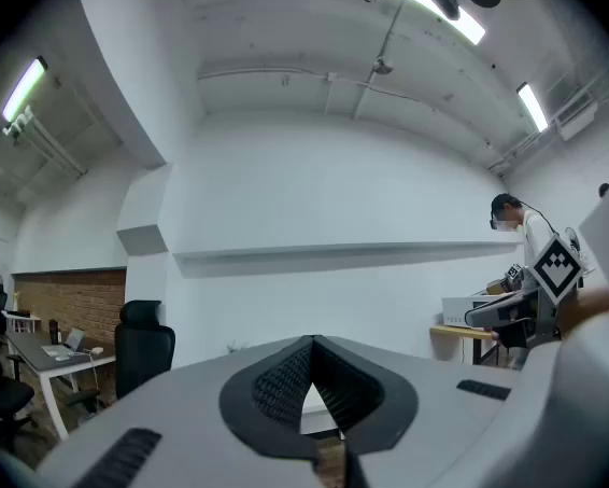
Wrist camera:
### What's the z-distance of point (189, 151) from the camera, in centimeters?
126.3 cm.

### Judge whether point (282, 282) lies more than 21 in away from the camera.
Yes.

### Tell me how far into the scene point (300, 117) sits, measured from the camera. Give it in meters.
1.564 m.

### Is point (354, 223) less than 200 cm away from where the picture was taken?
Yes.

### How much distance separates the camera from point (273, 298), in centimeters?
108.6 cm.

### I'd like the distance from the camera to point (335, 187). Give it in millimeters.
1258 mm.

